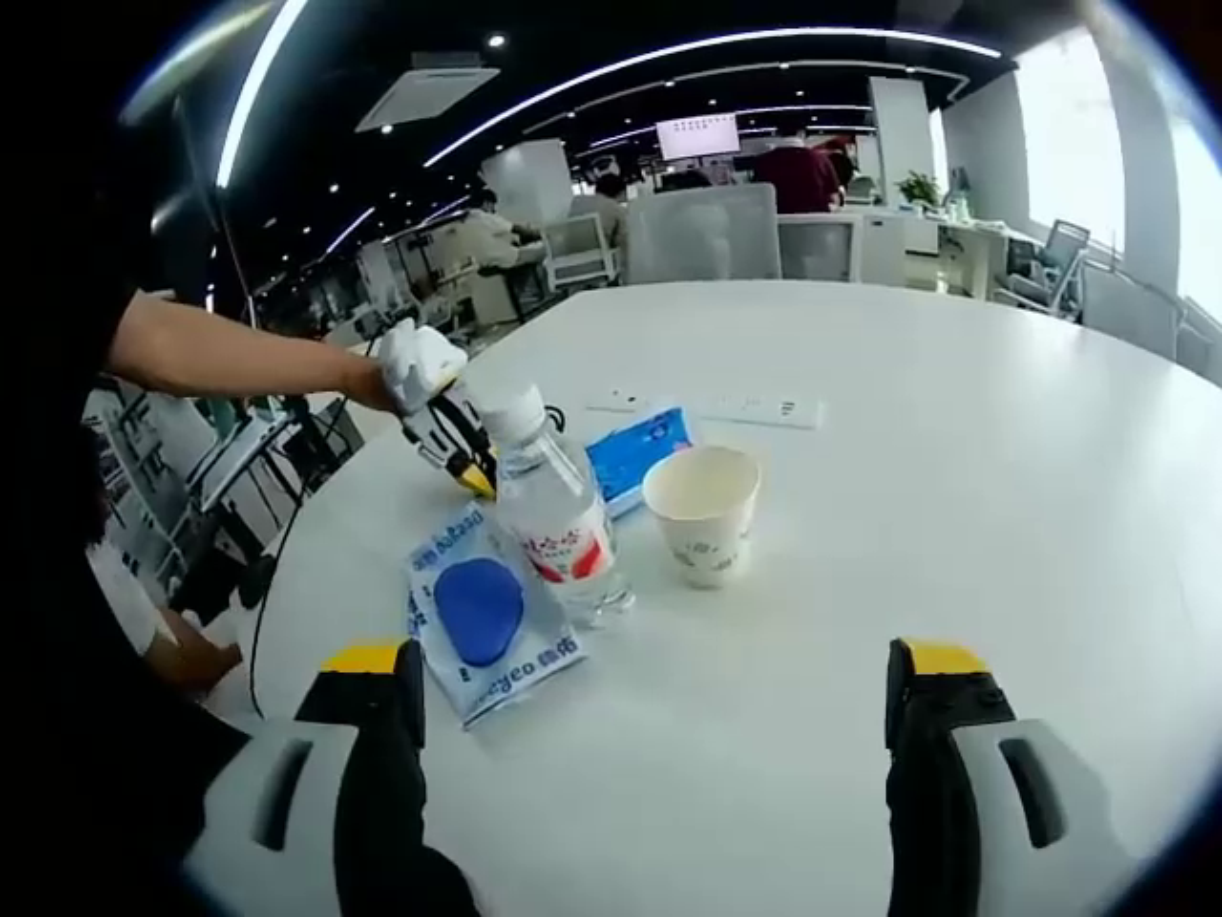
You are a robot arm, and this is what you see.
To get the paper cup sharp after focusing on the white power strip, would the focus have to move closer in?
yes
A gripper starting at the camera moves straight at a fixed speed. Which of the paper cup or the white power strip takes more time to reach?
the white power strip
